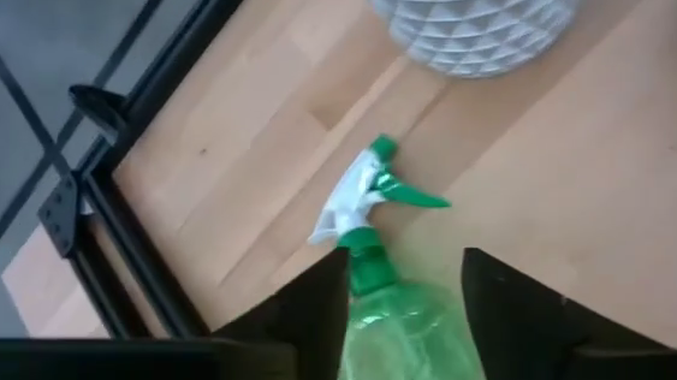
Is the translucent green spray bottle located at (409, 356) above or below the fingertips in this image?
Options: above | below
below
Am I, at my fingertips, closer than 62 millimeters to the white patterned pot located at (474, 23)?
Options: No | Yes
No
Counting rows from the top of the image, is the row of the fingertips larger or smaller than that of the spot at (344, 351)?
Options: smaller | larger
smaller
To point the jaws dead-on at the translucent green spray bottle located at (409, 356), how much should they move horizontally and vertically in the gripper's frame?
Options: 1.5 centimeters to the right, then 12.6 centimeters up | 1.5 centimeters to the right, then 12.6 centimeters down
1.5 centimeters to the right, then 12.6 centimeters down
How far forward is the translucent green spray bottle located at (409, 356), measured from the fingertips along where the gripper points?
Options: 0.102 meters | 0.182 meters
0.102 meters
